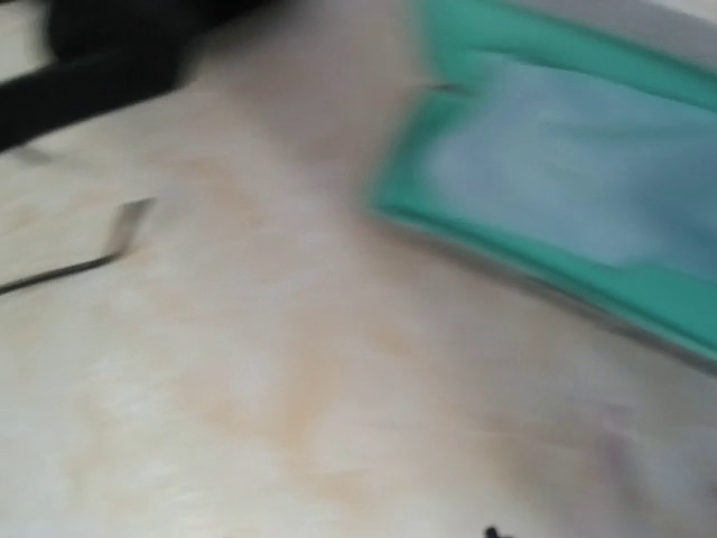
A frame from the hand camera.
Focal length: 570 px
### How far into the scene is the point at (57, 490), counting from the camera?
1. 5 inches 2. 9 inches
2

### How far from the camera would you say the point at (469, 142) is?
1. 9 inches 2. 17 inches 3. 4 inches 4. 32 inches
1

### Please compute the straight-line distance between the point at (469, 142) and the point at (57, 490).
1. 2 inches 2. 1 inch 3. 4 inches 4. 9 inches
4

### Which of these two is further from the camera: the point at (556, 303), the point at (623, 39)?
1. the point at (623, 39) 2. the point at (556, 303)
2

